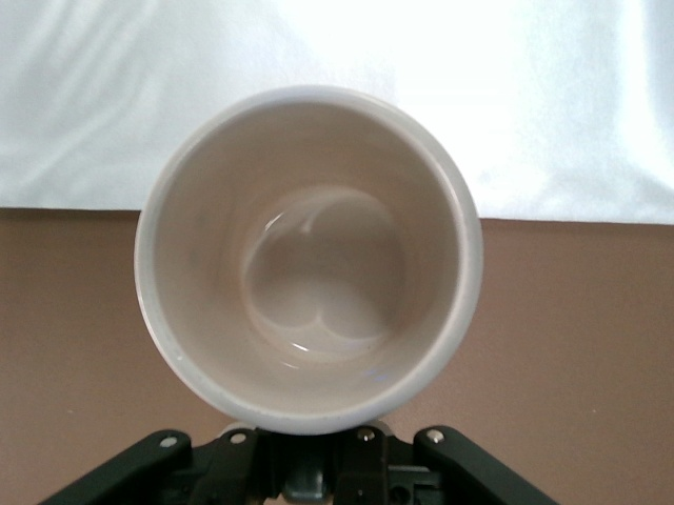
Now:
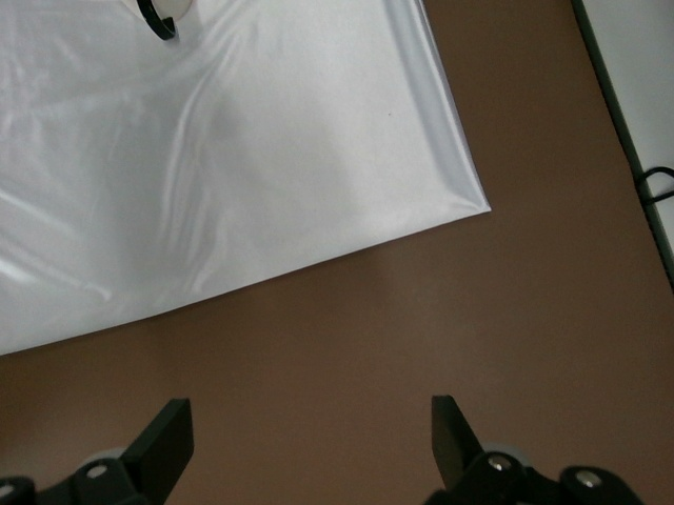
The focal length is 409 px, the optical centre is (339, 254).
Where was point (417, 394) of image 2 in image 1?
out of view
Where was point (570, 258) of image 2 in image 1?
out of view
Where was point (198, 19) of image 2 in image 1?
out of view
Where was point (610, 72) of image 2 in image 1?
out of view
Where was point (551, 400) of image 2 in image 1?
out of view
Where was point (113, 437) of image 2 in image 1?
out of view
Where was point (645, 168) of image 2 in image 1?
out of view
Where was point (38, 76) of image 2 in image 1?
out of view
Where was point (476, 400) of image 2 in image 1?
out of view
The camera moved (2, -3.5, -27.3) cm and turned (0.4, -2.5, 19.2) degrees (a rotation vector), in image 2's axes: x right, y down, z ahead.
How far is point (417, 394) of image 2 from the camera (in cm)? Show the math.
In image 1: out of view, so can't triangulate
Depth ≈ 48.9 cm
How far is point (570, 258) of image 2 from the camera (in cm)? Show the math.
In image 1: out of view, so can't triangulate
Depth ≈ 47.6 cm
